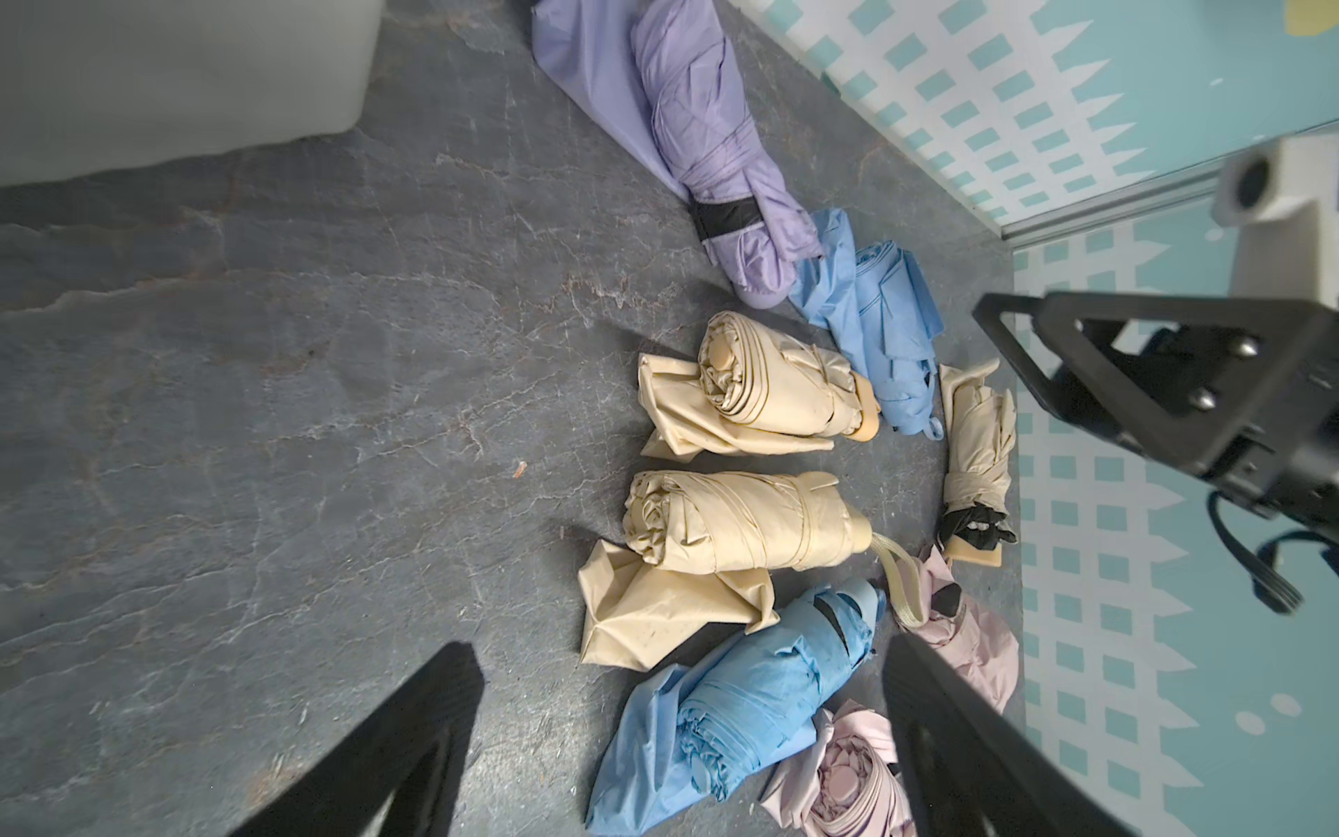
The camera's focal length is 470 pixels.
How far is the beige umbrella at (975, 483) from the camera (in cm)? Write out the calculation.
Actual size ≈ 20.0 cm
Edges: (975, 366), (976, 563)
Size in pixels = √((976 − 975)² + (563 − 366)²) = 197 px
Distance from the camera = focal length × actual size / size in pixels = 470 × 20.0 / 197 = 47.7 cm
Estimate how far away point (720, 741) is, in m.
0.250
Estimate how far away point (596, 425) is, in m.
0.263
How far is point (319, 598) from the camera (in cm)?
18.4
